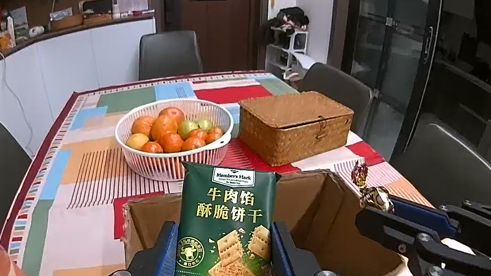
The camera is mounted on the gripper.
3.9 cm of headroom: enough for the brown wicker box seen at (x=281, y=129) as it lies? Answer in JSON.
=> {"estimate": false}
